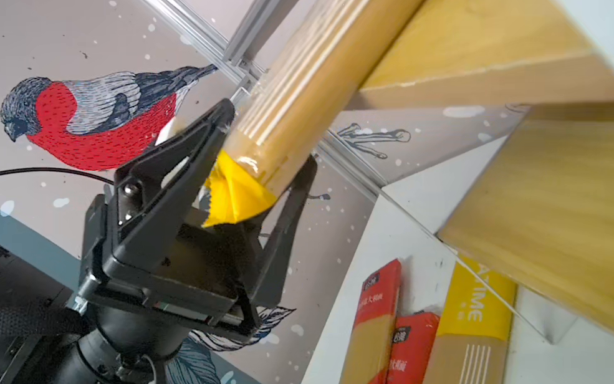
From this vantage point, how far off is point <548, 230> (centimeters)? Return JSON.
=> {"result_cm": 29.2}
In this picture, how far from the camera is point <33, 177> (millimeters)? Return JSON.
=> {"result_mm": 640}
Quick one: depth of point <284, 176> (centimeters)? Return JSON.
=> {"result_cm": 17.9}
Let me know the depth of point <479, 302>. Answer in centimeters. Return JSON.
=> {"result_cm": 49.4}
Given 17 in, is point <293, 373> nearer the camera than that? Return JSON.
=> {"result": false}
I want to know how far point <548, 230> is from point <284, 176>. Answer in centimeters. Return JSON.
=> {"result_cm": 20.3}
